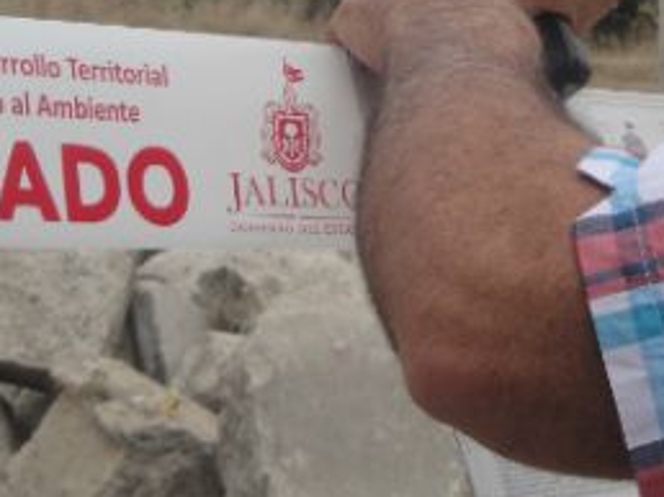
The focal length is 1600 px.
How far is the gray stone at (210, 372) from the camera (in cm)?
416.8
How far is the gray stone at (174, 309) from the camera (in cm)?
451.2
